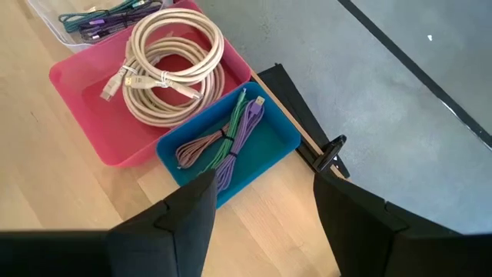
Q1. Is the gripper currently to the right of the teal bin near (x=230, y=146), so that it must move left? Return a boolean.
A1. True

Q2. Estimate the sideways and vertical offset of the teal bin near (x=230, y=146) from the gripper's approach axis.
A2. 3.6 cm left, then 10.0 cm down

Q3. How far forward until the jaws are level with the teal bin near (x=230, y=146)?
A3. 27.9 cm

